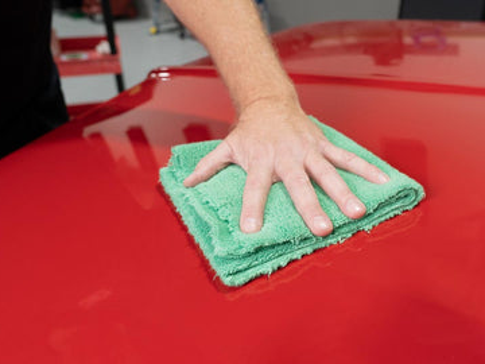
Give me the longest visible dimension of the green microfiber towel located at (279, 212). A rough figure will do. 22 cm end to end.
